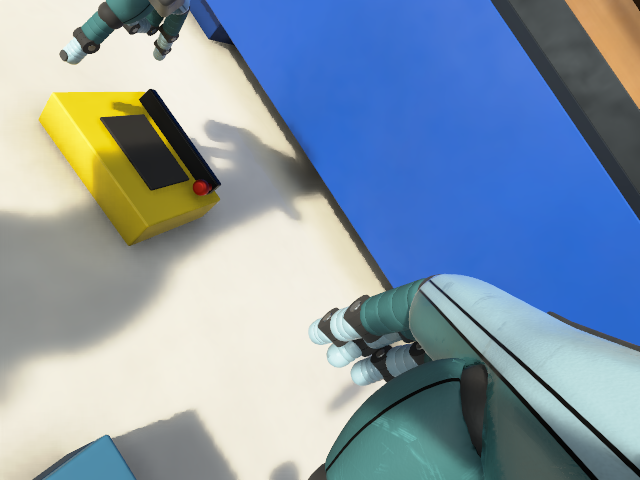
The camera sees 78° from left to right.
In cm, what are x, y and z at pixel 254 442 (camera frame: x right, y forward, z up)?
(-5.9, 35.6, -18.2)

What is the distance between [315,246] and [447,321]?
19.13 inches

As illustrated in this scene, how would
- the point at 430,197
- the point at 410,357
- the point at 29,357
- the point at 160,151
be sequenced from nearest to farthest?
the point at 410,357 → the point at 29,357 → the point at 160,151 → the point at 430,197

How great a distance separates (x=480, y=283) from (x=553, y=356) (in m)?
0.042

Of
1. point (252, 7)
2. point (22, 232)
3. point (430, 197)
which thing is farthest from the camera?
point (252, 7)

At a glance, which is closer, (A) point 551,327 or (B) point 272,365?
(A) point 551,327

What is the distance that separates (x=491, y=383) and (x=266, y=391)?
356 mm

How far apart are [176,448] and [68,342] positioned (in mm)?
114

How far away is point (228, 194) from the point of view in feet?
1.625

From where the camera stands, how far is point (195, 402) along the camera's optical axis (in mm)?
335

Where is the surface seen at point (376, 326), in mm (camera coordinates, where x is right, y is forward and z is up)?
(20, 140, -30)

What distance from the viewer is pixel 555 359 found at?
6.5cm

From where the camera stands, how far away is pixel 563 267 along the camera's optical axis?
451mm

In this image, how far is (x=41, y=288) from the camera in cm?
29.3

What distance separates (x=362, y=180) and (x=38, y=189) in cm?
35.8

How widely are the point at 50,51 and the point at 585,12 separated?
0.772m

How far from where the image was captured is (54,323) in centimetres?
28.8

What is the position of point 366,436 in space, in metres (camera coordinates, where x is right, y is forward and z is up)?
(0.009, 0.077, -0.038)

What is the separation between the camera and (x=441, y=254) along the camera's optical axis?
51.2 cm

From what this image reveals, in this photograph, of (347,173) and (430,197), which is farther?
(347,173)

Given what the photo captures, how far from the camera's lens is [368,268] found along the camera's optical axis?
660 millimetres

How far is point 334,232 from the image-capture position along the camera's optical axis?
637 millimetres

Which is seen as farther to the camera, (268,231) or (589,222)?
(268,231)
